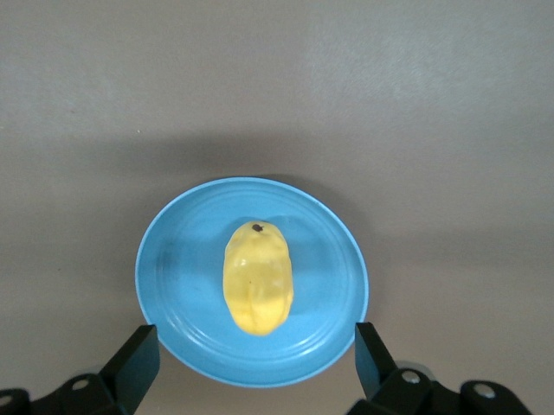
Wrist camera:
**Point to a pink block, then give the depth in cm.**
not found

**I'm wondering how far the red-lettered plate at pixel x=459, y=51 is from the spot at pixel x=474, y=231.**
not in frame

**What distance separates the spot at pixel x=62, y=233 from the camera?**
approximately 31.0 cm

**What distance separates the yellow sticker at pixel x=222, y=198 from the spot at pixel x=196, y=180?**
no yellow sticker visible

